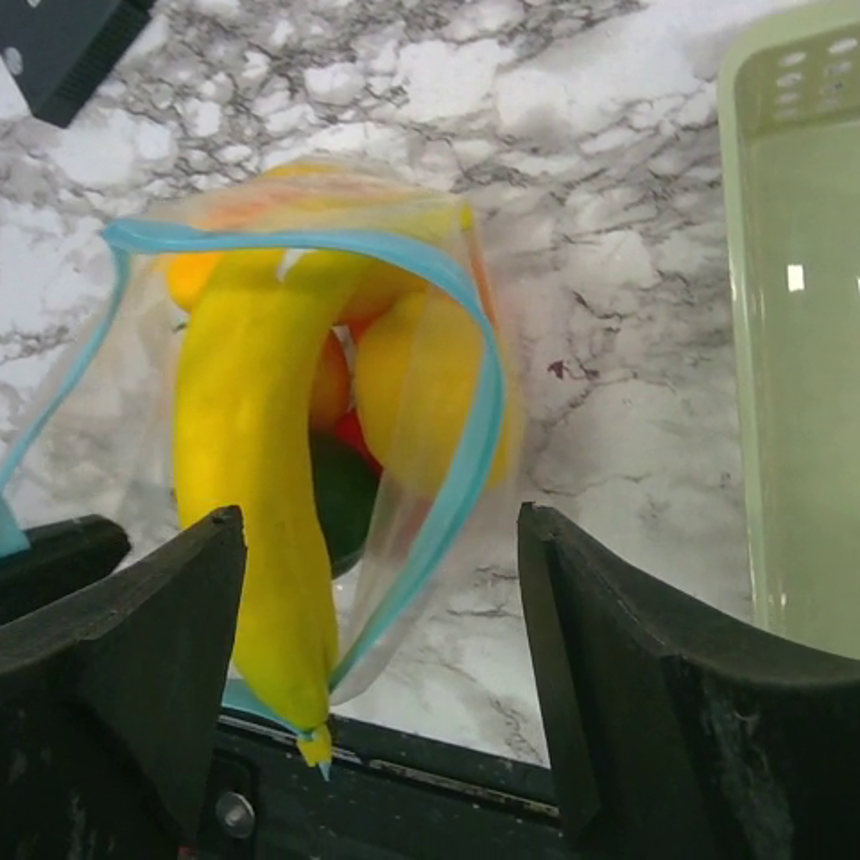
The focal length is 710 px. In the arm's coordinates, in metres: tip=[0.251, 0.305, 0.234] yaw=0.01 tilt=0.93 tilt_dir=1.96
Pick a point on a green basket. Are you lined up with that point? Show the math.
Green basket: at (850, 97)
Spot straight below the gripper: (477, 498)
Gap right in the picture ≈ 0.103 m
Gap up in the picture ≈ 0.145 m
Picture right, in the arm's axes = (cos(yaw), sin(yaw)) = (cos(0.01), sin(0.01)) = (1.000, 0.010)
Picture up, in the arm's axes = (-sin(yaw), cos(yaw)) = (-0.010, 1.000)
Move = gap right × picture right + gap up × picture up = 0.103 × (1.000, 0.010) + 0.145 × (-0.010, 1.000) = (0.102, 0.146) m
New position = tip + move = (0.251, 0.305) + (0.102, 0.146) = (0.353, 0.451) m
Length of the move = √(0.102² + 0.146²) = 0.178 m
Lined up (within 0.02 m)? 0.178 ≥ 0.02, so no
